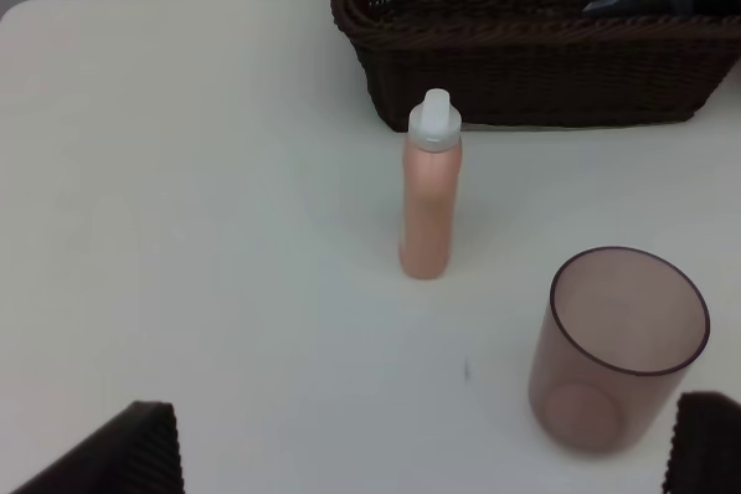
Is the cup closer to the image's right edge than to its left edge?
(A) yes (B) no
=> (A) yes
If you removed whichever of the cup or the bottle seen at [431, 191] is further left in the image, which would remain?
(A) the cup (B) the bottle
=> (A) the cup
